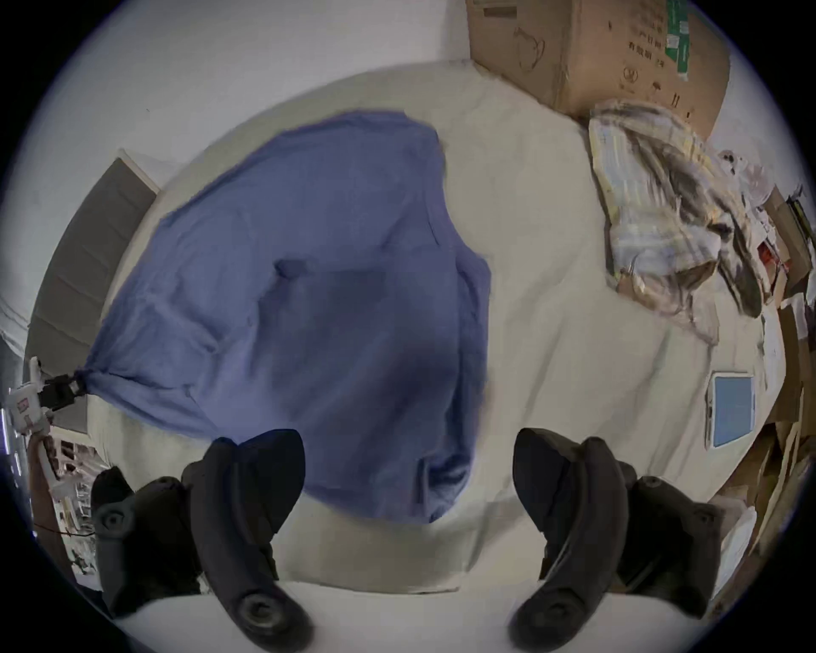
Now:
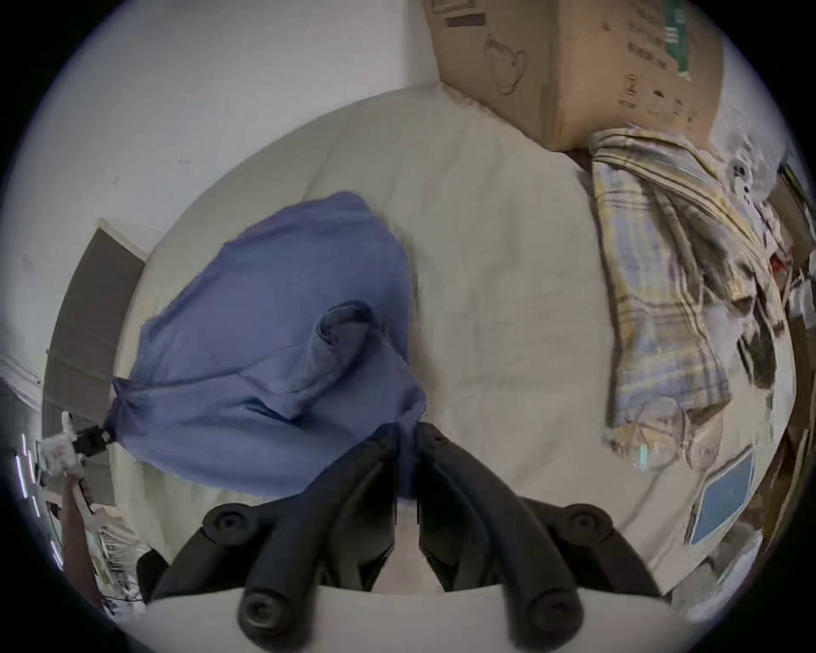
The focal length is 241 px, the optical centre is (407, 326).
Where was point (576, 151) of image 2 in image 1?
[580, 118]
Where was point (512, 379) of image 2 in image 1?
[522, 220]
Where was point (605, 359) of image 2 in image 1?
[598, 227]
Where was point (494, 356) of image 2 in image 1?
[506, 205]
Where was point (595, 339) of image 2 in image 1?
[588, 213]
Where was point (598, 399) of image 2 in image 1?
[596, 251]
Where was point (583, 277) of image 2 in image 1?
[577, 178]
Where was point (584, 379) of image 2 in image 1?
[582, 234]
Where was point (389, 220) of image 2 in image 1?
[423, 130]
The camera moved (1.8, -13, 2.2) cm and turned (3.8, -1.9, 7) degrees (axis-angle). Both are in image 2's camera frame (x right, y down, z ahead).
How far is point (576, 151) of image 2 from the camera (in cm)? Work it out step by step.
Same point in image 1: (580, 118)
Lens distortion: too large to triangulate
Depth by eye ≈ 24.4 cm
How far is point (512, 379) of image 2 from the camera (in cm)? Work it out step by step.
Same point in image 1: (522, 220)
Lens distortion: too large to triangulate
Depth by eye ≈ 16.3 cm
